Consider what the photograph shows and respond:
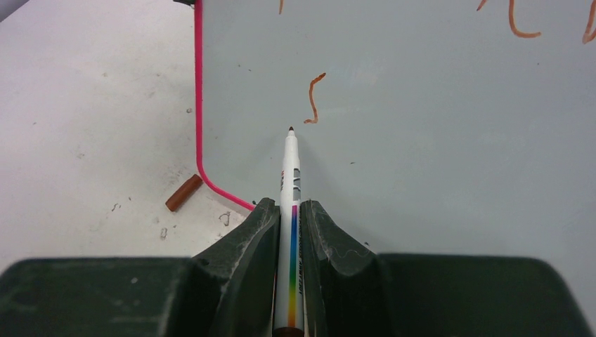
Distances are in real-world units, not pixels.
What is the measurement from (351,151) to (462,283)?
17.1 cm

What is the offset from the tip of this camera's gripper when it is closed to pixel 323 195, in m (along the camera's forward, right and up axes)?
(0.078, 0.024, -0.002)

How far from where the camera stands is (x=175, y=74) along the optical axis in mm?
382

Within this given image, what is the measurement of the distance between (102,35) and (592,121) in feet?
1.728

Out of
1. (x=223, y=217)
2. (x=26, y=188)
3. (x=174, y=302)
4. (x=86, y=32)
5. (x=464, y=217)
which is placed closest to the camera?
(x=174, y=302)

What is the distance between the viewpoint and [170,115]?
352 mm

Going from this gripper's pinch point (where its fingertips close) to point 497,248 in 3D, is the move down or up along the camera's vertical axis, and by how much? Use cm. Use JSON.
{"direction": "down", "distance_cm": 3.1}

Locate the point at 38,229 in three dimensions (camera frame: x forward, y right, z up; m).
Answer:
(0.295, -0.253, -0.060)

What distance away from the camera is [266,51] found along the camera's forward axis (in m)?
0.193

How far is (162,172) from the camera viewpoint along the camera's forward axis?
12.53 inches

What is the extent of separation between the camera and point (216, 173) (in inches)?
10.58

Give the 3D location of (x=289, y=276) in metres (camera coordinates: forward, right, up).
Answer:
(0.104, -0.002, -0.037)

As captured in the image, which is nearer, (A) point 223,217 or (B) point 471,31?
(B) point 471,31

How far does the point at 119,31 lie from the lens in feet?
1.400

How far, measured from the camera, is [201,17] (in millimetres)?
201

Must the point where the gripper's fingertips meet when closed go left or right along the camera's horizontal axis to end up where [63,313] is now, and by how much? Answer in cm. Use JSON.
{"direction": "left", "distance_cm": 1.9}

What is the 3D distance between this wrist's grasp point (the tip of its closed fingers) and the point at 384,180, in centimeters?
7.8

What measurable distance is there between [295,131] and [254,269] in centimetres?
15.4

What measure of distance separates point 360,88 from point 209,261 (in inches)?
5.43

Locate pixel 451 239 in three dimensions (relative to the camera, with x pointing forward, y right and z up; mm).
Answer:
(196, 101, -47)

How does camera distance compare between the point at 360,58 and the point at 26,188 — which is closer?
the point at 360,58

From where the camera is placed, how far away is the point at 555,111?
14.1cm

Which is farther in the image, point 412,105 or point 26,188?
point 26,188

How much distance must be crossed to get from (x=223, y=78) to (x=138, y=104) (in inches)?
7.90

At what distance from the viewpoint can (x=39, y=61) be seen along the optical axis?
406mm

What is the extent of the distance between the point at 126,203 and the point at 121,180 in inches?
1.13

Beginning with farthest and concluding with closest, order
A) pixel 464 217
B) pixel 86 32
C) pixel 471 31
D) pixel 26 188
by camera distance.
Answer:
pixel 86 32
pixel 26 188
pixel 464 217
pixel 471 31
